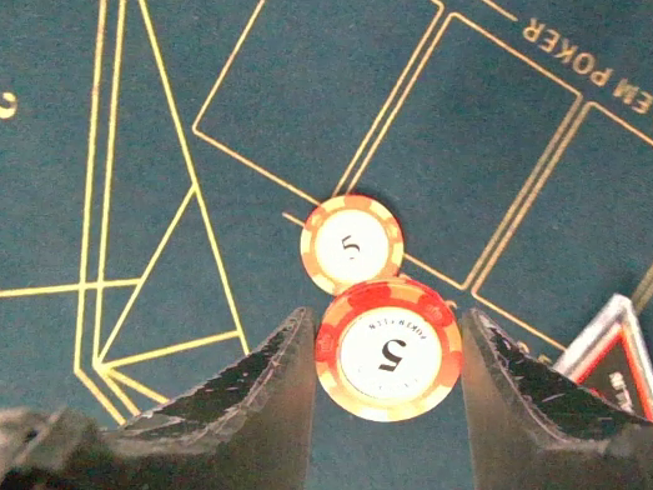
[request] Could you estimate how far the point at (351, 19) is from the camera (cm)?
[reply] 20
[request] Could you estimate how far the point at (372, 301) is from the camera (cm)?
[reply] 14
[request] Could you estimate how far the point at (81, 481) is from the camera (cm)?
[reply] 5
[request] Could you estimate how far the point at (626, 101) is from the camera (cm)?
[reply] 20
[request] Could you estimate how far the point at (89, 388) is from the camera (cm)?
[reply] 23
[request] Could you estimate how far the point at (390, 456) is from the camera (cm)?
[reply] 22
